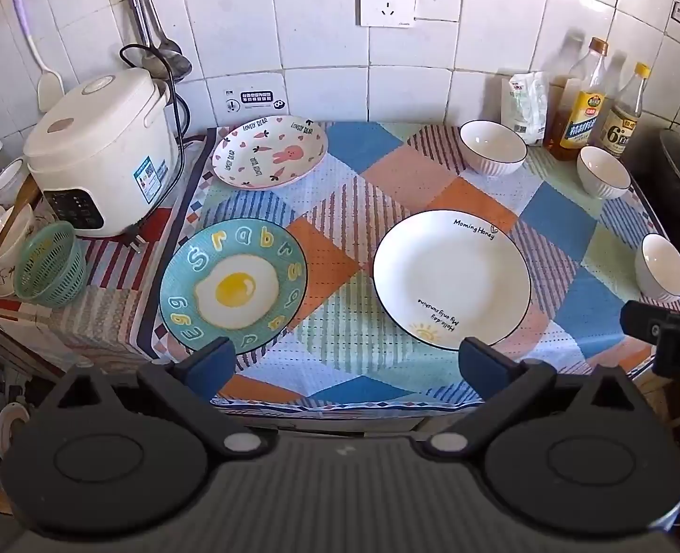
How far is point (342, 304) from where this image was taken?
465 mm

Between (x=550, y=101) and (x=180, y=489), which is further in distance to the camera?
(x=550, y=101)

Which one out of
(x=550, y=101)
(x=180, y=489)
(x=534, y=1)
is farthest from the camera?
(x=550, y=101)

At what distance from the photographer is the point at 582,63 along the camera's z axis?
17.57 inches

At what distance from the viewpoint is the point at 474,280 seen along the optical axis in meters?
0.465

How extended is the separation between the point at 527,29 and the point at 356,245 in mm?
500

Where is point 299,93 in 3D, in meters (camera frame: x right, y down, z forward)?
(-0.081, -0.363, 0.633)

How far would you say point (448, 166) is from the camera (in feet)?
1.935

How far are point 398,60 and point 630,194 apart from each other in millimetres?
536

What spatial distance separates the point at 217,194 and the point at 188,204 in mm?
55

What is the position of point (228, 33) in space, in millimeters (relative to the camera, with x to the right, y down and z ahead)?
(-212, -457, 526)

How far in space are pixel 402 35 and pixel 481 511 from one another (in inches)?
26.01

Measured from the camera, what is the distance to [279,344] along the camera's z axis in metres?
0.444

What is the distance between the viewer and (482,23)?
1.497 ft

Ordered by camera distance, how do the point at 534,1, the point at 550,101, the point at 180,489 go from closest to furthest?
1. the point at 180,489
2. the point at 534,1
3. the point at 550,101

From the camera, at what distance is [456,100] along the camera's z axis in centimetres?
60.0

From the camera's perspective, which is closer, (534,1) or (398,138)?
(534,1)

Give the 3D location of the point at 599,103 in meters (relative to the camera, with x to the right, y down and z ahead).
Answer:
(0.495, -0.327, 0.474)

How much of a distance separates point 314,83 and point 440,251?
0.407m

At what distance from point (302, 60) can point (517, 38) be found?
404 millimetres

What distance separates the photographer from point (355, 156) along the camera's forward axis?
2.014 ft

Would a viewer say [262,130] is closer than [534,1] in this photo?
No

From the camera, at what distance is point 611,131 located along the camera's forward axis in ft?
1.686
